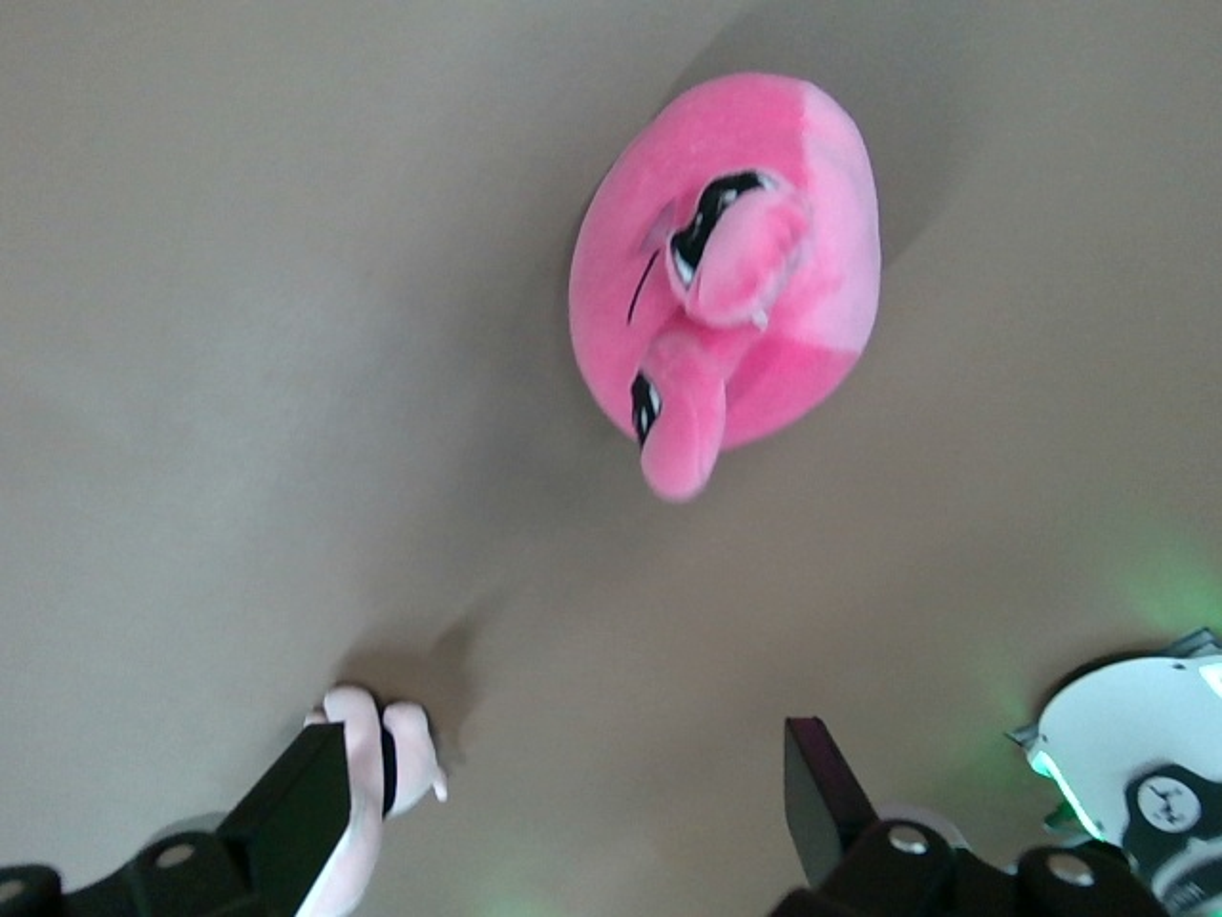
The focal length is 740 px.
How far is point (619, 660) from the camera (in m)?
0.63
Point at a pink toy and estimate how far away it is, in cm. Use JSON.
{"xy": [722, 285], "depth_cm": 25.8}
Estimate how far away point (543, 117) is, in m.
0.40
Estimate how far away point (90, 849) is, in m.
0.79
